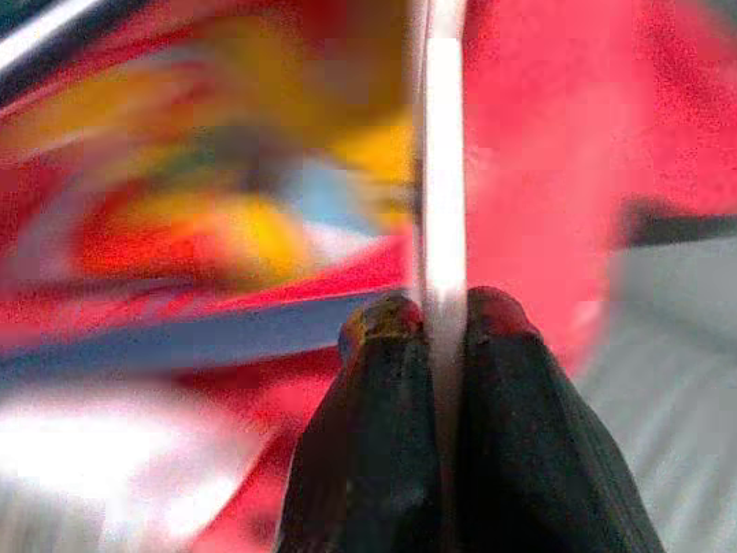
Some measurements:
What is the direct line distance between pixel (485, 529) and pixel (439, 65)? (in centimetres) 7.1 cm.
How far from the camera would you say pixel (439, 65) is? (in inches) 3.6 in.
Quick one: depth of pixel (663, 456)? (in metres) 0.376 m.
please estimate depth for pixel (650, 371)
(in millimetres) 413 mm.
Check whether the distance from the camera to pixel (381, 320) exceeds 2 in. Yes.
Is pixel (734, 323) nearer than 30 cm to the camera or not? No.
